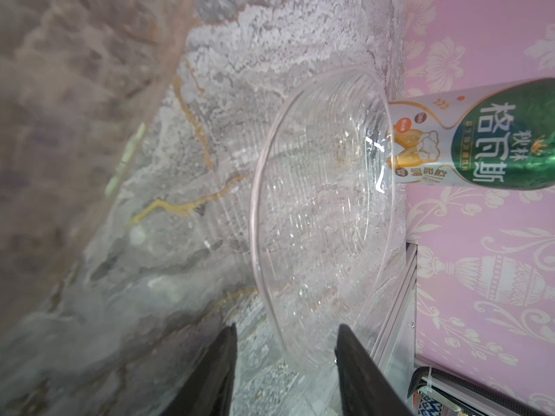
| real distance the spot at pixel (261, 158) to the grey marble-look countertop near (208, 107) | 1 inch |
| the spot at pixel (165, 164) distance from viewpoint | 3 inches |
| the grey marble-look countertop near (208, 107) observed depth | 3 inches |
| Euclidean distance the spot at pixel (297, 151) to the spot at pixel (179, 301) | 3 inches |
| foreground pick, the spot at pixel (104, 178) vs the spot at pixel (221, 215) | The spot at pixel (104, 178) |
